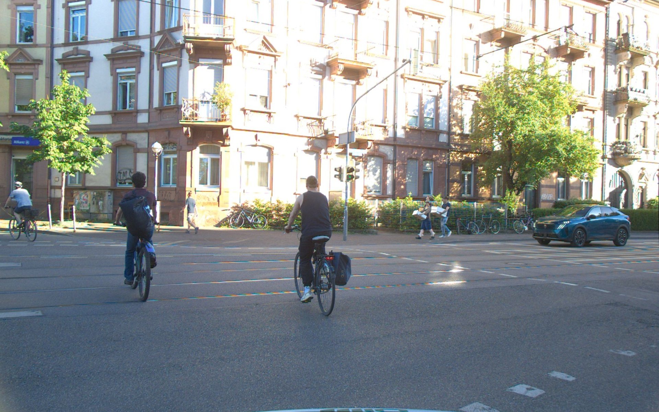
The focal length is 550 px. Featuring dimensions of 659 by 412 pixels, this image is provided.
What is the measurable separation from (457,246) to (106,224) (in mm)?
15980

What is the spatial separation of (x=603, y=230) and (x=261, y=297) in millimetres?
18543

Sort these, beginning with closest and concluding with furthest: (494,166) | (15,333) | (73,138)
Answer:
(15,333) < (73,138) < (494,166)

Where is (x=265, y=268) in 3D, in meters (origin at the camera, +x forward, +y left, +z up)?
(12.26, 1.53, -1.38)

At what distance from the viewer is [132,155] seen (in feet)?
93.7

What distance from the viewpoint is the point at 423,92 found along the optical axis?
105 feet

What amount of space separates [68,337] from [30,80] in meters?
29.7

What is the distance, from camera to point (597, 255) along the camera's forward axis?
18.2 meters

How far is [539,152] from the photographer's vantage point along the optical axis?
2915 centimetres

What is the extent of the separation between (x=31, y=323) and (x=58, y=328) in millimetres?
473

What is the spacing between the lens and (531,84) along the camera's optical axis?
104 feet

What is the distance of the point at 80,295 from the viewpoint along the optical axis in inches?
318

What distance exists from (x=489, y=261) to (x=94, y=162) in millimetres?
19792

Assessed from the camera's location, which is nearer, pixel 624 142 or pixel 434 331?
pixel 434 331

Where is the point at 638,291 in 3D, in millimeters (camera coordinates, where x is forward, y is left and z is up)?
(10091, -5525, -1544)

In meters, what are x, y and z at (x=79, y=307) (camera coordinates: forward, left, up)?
(7.29, 3.36, -1.32)

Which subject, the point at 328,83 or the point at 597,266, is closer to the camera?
the point at 597,266

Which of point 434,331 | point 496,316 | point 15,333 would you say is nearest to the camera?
point 15,333

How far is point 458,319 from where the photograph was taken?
726cm

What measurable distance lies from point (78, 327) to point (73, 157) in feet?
66.9

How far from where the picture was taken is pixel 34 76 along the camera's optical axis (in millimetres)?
30337

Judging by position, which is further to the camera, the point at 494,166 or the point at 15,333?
the point at 494,166

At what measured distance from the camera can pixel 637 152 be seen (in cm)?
4033
